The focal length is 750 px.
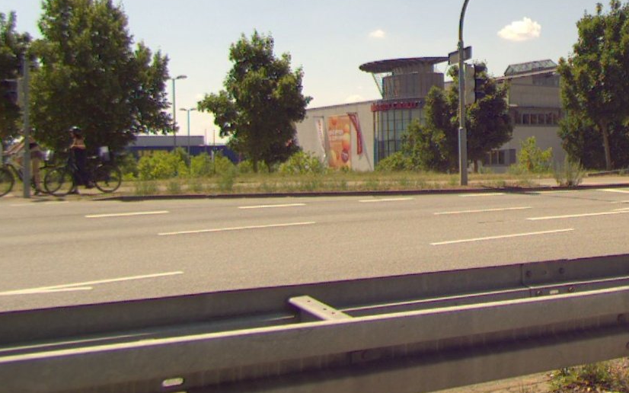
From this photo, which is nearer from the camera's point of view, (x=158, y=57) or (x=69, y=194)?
(x=69, y=194)

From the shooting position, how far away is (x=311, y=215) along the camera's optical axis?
13443mm

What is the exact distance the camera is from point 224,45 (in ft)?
131

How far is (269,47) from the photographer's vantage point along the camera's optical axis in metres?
39.7

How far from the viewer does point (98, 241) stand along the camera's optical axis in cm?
1061

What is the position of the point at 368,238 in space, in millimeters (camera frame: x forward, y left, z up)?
(10661, -777, -560)

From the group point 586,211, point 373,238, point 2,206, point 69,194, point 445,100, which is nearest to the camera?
point 373,238

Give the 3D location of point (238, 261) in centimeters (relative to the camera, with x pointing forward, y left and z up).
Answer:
(883, 80, -69)

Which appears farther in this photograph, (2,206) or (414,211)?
(2,206)

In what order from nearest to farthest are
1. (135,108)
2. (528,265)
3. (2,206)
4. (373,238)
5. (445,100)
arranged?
(528,265) < (373,238) < (2,206) < (135,108) < (445,100)

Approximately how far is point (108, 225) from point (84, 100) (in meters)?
21.6

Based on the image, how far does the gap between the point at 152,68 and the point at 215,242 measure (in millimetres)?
24073

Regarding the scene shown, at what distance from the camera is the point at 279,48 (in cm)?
4008

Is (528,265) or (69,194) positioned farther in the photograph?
(69,194)

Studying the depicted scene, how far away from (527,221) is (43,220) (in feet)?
25.8

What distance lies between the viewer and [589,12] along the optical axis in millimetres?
33217

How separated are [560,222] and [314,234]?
4159mm

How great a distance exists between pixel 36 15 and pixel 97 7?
2431 mm

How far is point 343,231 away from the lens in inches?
448

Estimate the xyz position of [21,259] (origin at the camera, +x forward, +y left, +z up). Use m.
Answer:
(9.34, 3.17, -0.65)

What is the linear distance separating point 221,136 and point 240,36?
435 inches

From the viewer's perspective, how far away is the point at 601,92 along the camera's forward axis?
31.3m

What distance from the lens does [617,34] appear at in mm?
31385
